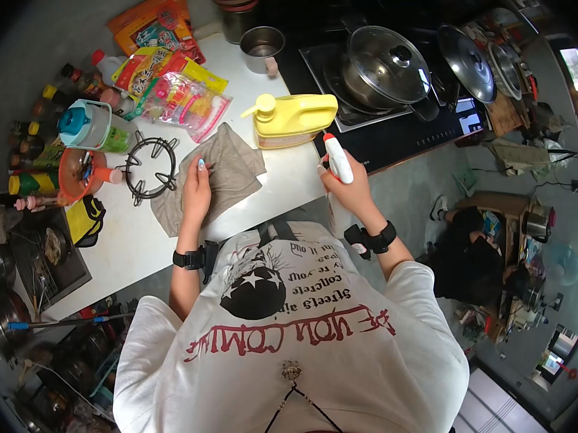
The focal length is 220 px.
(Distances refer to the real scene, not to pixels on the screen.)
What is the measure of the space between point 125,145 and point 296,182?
0.453m

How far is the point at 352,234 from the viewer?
0.416m

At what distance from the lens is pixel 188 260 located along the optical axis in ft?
1.216

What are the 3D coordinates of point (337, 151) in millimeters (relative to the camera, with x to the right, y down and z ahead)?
(70, -95, 311)

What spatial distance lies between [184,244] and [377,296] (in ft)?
1.105

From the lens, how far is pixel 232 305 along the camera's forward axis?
0.788 ft

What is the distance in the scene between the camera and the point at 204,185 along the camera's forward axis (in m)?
0.396

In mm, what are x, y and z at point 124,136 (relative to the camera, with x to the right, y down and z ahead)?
(-398, -202, 407)

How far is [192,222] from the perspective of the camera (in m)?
0.385

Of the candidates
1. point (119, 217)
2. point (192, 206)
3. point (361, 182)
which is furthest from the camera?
point (119, 217)

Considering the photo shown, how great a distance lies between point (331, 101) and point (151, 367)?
1.491 feet

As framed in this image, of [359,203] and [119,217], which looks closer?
[359,203]

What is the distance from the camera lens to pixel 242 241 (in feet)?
1.638

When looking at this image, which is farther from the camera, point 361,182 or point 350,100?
point 350,100

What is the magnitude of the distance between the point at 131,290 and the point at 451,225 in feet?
7.819

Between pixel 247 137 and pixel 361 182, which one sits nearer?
pixel 361 182

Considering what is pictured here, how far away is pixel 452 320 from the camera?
67.05 inches

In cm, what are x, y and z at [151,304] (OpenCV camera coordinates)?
(-20.4, 12.8, 26.4)

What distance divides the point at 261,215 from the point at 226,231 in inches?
3.84

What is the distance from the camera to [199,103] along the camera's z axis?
0.473 metres

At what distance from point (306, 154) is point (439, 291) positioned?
5.676 ft

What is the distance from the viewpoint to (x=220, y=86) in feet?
1.626

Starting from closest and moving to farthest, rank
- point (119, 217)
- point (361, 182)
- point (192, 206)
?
point (361, 182) < point (192, 206) < point (119, 217)
